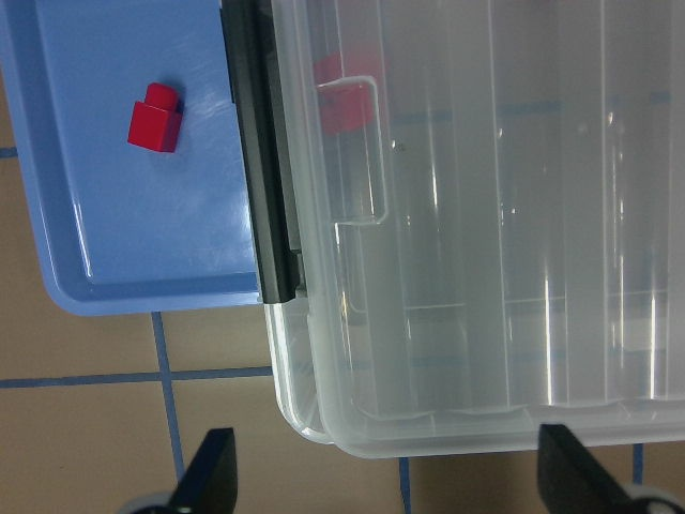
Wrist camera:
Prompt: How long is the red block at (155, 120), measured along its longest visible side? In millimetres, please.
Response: It comes to about 59 mm.

